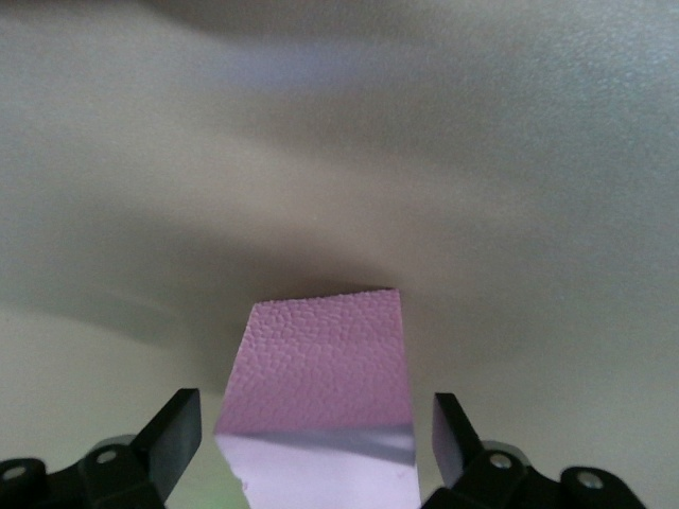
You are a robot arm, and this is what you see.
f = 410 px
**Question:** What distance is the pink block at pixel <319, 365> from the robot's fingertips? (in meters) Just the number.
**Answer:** 0.040

